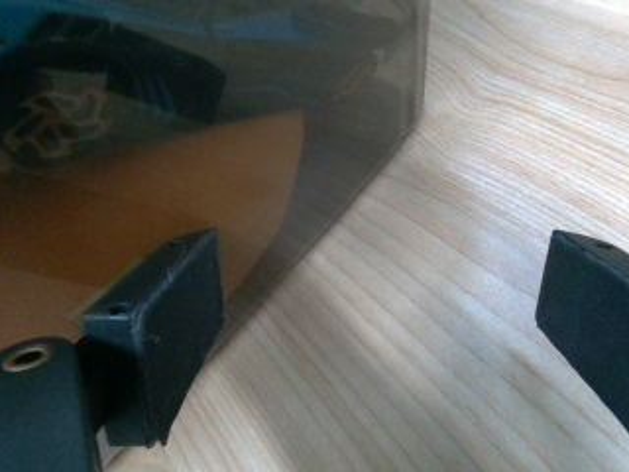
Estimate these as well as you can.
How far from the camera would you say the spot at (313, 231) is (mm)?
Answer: 147
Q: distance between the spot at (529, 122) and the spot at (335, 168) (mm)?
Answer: 79
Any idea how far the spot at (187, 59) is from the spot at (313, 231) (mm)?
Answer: 73
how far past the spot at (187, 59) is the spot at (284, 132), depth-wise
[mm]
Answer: 28
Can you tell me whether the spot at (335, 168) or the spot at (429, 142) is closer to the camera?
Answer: spot at (335, 168)
